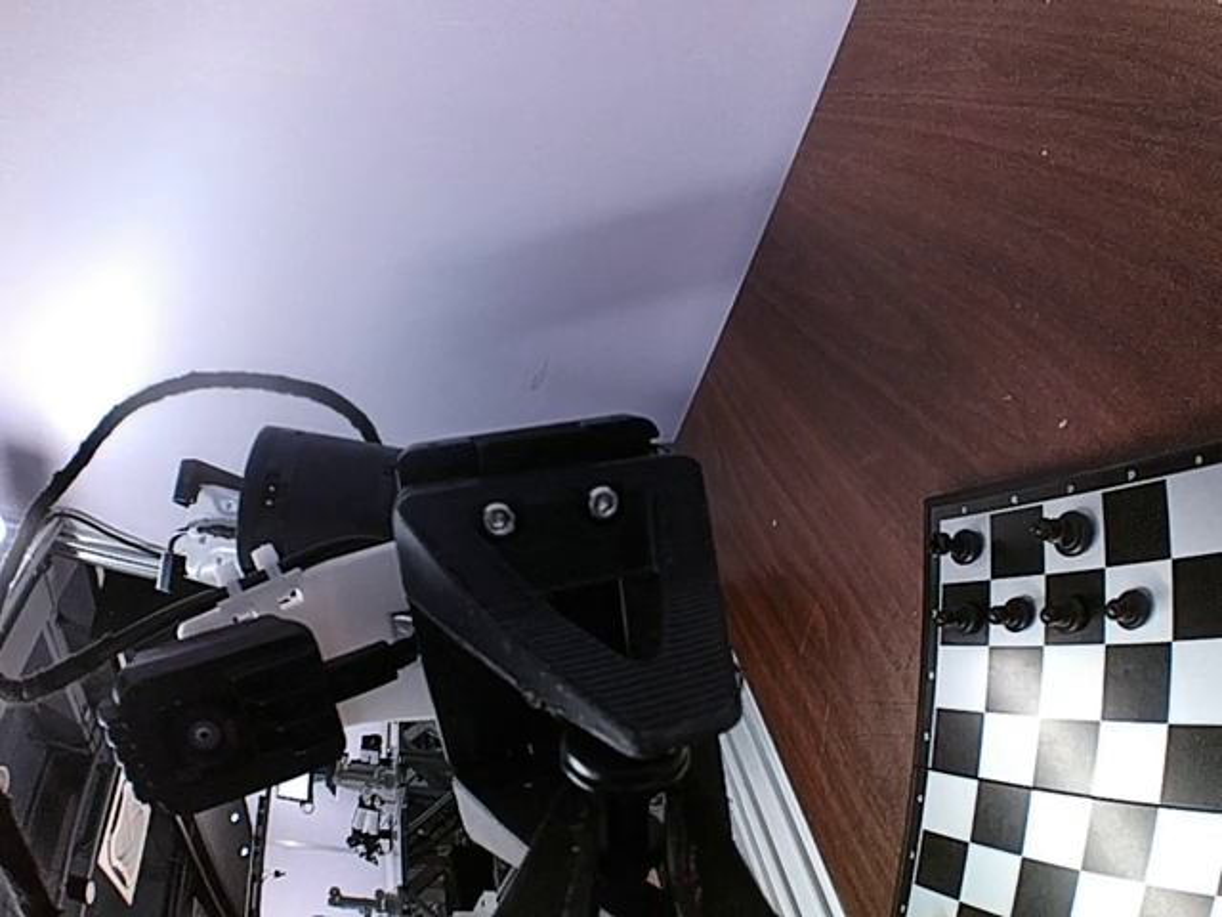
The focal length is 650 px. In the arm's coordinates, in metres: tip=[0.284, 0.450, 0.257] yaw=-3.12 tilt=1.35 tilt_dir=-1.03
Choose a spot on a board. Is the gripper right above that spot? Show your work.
Board: at (1066, 759)
Where the gripper would land: (1189, 722)
Gap right in the picture ≈ -0.053 m
Gap up in the picture ≈ 0.002 m
Picture right, in the arm's axes = (cos(yaw), sin(yaw)) = (cos(-3.12), sin(-3.12)) = (-1.000, -0.022)
Picture up, in the arm's axes = (-sin(yaw), cos(yaw)) = (0.022, -1.000)
Move = gap right · picture right + gap up · picture up = -0.053 · (-1.000, -0.022) + 0.002 · (0.022, -1.000) = (0.053, -0.001) m
Goal = tip + move = (0.284, 0.450) + (0.053, -0.001) = (0.337, 0.449) m
Distance to move = √(0.053² + (-0.001)²) = 0.053 m
Lined up (within 0.02 m)? 0.053 ≥ 0.02, so no
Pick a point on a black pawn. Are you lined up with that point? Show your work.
Black pawn: at (1131, 610)
Where the gripper would land: (1189, 722)
Gap right in the picture ≈ -0.004 m
Gap up in the picture ≈ 0.049 m
Picture right, in the arm's axes = (cos(yaw), sin(yaw)) = (cos(-3.12), sin(-3.12)) = (-1.000, -0.022)
Picture up, in the arm's axes = (-sin(yaw), cos(yaw)) = (0.022, -1.000)
Move = gap right · picture right + gap up · picture up = -0.004 · (-1.000, -0.022) + 0.049 · (0.022, -1.000) = (0.005, -0.049) m
Goal = tip + move = (0.284, 0.450) + (0.005, -0.049) = (0.289, 0.401) m
Distance to move = √(0.005² + (-0.049)²) = 0.049 m
Lined up (within 0.02 m)? 0.049 ≥ 0.02, so no
